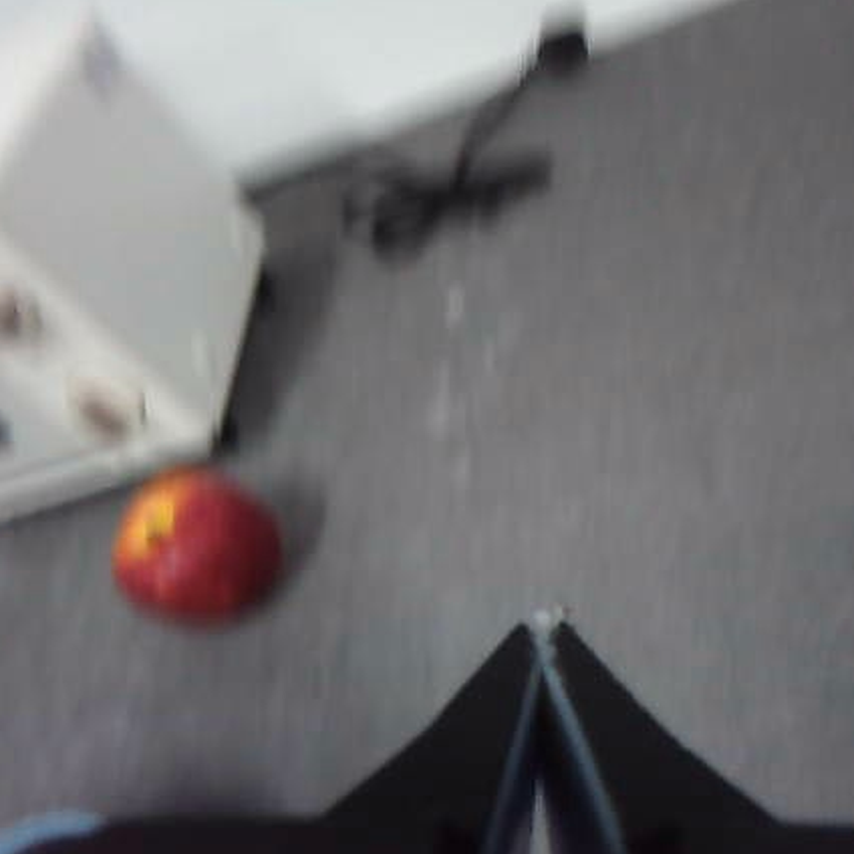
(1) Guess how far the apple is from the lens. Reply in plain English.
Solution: The z-distance from the camera to the apple is 421 mm.
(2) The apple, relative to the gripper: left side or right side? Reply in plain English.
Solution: From the hand's current position, the apple is to the left.
